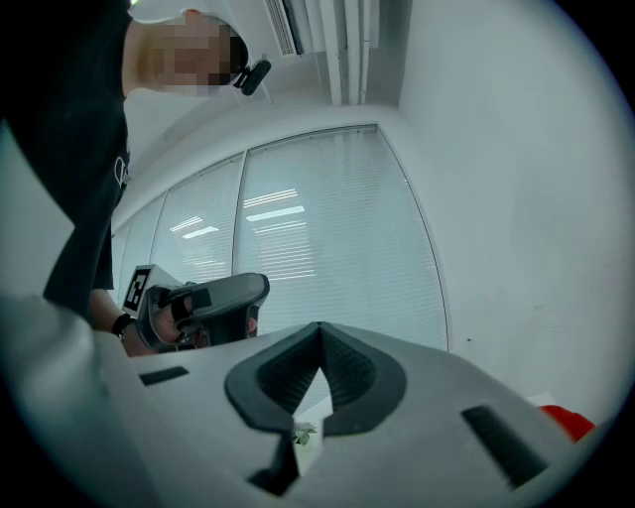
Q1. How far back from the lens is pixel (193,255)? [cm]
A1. Around 89 centimeters

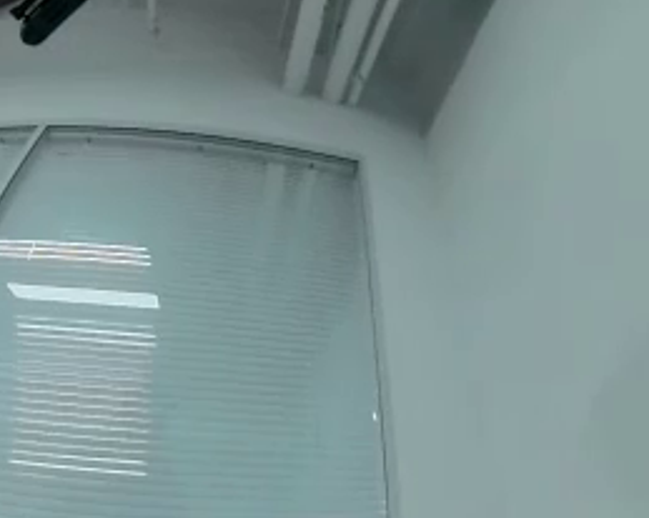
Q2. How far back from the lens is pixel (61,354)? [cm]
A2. Around 73 centimeters

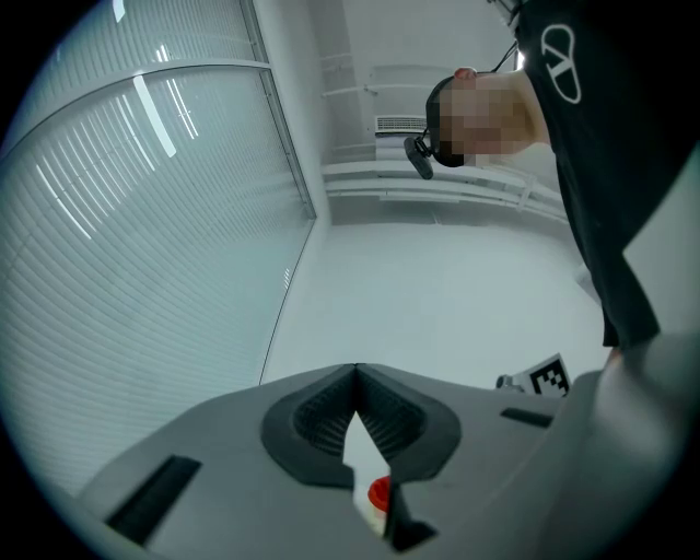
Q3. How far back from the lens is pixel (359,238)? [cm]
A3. Around 154 centimeters

